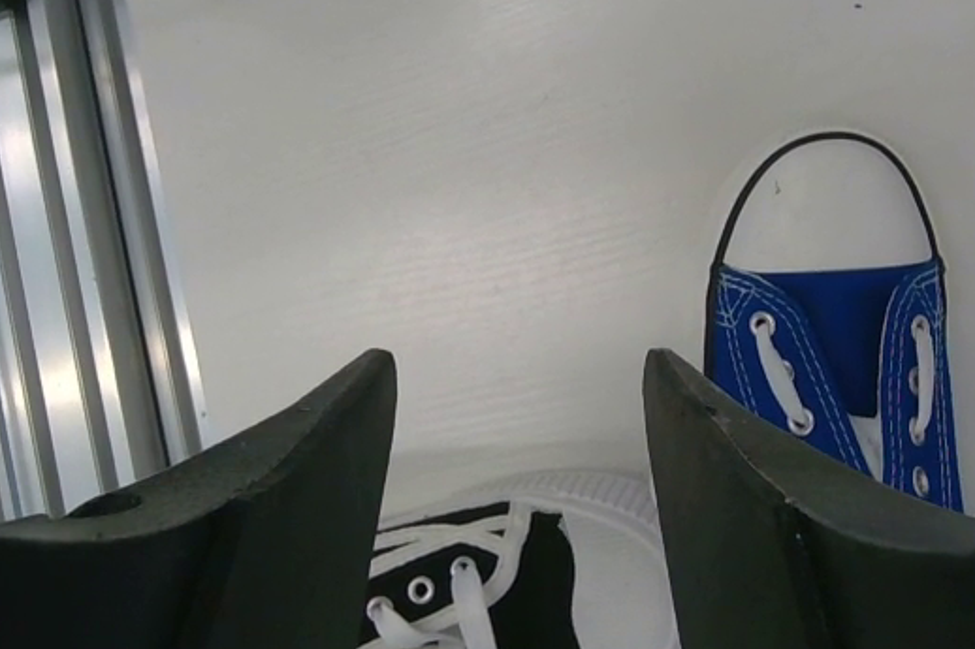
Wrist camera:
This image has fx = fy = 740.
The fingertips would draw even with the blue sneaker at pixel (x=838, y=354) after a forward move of 5.5 centimetres.
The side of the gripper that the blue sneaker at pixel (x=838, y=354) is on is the right.
